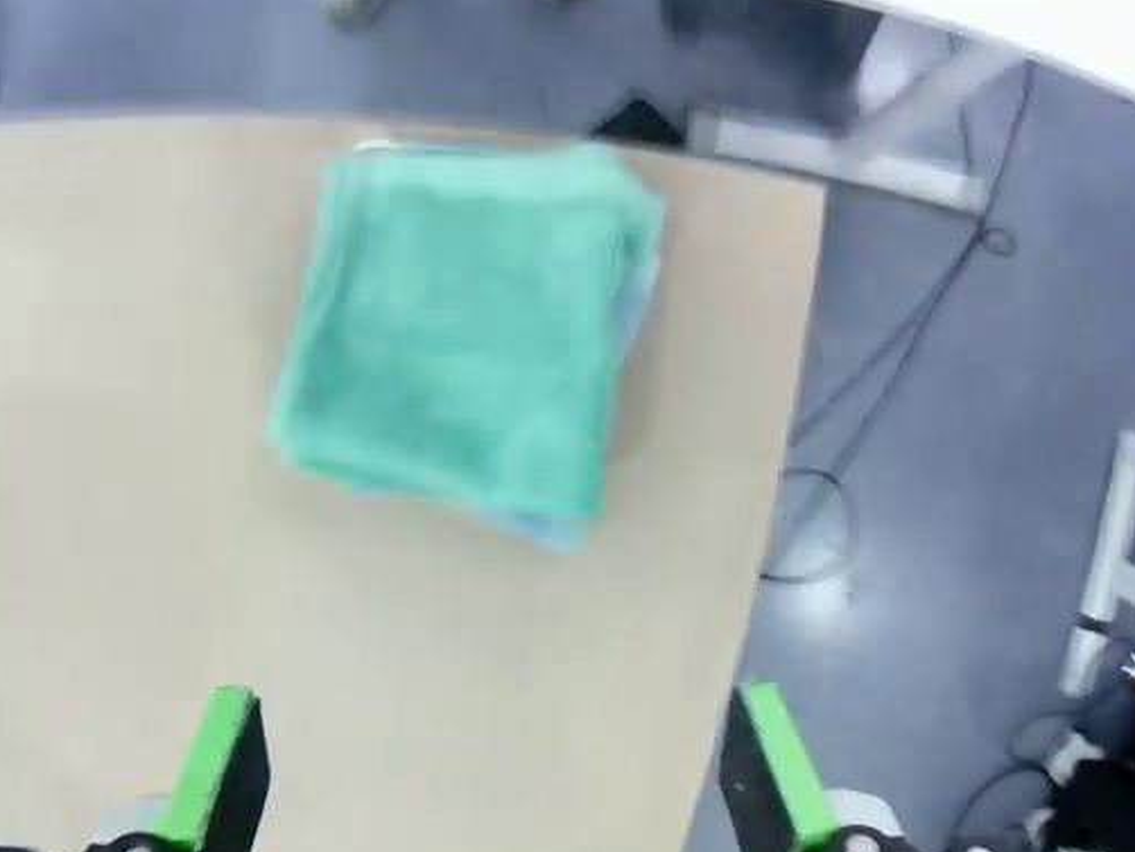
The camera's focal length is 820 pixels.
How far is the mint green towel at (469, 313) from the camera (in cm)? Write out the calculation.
Physical span ≈ 17.8 cm
Edges: (429, 499), (506, 150)
Span in pixels = √((506 − 429)² + (499 − 150)²) = 357 px
Depth = focal length × physical span / span in pixels = 820 × 17.8 / 357 = 40.9 cm
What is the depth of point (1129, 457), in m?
1.117
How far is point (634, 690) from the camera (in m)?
0.472
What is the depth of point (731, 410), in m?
0.429
